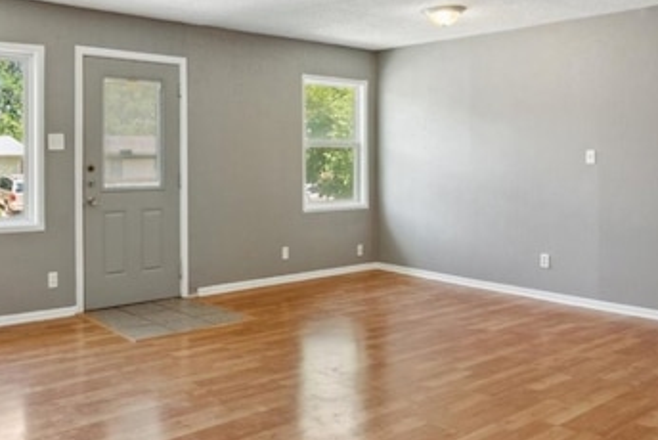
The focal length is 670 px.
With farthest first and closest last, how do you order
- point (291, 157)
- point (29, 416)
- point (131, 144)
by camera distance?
point (291, 157)
point (131, 144)
point (29, 416)

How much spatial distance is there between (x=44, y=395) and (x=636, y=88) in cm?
483

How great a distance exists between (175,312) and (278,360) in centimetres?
143

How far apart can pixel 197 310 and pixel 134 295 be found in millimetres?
585

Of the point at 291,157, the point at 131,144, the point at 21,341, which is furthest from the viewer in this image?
the point at 291,157

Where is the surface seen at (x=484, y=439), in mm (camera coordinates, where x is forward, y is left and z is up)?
(3114, -665, -954)

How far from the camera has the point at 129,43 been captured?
5.28 m

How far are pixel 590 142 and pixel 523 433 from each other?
10.9ft

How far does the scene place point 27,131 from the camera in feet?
15.7

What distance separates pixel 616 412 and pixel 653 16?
333 centimetres

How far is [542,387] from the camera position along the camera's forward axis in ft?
12.6

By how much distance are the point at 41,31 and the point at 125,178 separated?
135 centimetres

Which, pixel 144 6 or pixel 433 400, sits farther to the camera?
pixel 144 6

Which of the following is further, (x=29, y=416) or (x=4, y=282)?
(x=4, y=282)

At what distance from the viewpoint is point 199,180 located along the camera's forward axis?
588cm

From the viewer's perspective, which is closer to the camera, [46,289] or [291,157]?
[46,289]

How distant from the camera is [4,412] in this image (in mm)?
3135

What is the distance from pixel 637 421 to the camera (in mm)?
3393

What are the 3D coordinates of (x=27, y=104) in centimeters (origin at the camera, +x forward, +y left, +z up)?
(478, 229, 88)

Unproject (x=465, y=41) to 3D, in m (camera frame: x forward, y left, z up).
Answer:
(6.58, -1.30, 1.74)

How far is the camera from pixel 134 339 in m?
4.47

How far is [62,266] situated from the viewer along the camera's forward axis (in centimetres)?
500

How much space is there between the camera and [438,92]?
6.83 m
